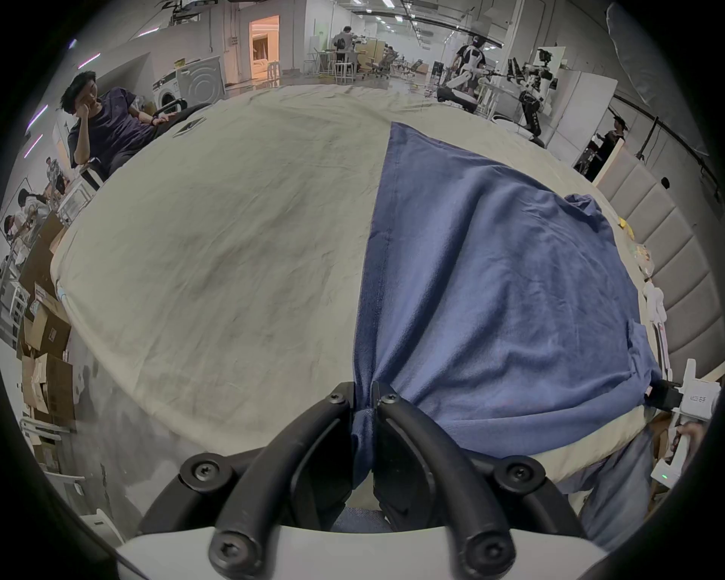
depth of the point at (264, 380): 0.122m
Euclidean distance the point at (337, 154) to the point at (196, 351): 0.289m
viewer distance to the point at (471, 178): 0.261m
the point at (337, 154) z distance from camera: 0.263m
the point at (378, 184) distance from lens: 0.230m
depth at the point at (196, 351): 0.123m
